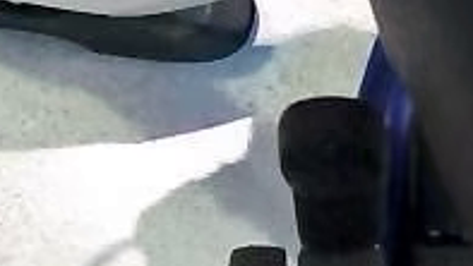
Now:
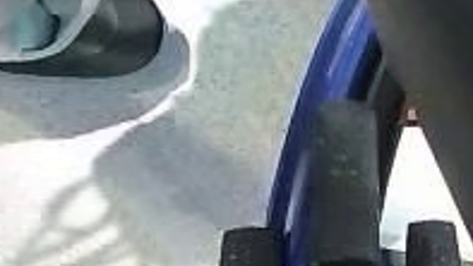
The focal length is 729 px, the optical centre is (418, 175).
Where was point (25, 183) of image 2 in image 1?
[99, 168]
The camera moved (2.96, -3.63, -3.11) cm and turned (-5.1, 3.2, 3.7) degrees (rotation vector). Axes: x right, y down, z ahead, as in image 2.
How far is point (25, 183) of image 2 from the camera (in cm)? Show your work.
In image 1: (99, 168)
Lens distortion: small
Corrected for the turn = (99, 168) rotated by (5.1, -3.2, -3.7) degrees = (46, 124)
Disparity in y = 124 - 183 = -59 px
Pixels from centre = 124 - 175 = -51 px
Depth = (focal length · move down - pixels from centre · move ahead) / disparity = (729 · (-3.63) - (-51) · (-3.11)) / (-59) = (-2646.27 - 158.61) / (-59) = -2804.88 / (-59) = 47.5 cm
